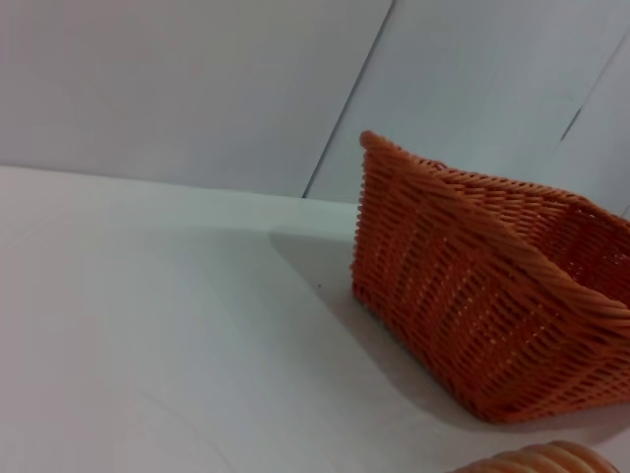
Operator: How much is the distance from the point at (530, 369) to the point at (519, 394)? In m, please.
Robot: ~0.021 meters
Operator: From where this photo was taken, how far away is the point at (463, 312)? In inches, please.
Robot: Somewhere near 11.6 inches.
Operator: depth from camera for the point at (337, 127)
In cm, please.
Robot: Looks like 47.3 centimeters.
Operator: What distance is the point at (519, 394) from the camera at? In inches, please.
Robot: I'd estimate 11.3 inches.
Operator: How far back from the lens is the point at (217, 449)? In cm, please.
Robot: Somewhere near 21.8 centimeters.
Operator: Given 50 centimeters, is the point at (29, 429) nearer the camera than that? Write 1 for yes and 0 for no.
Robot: 1
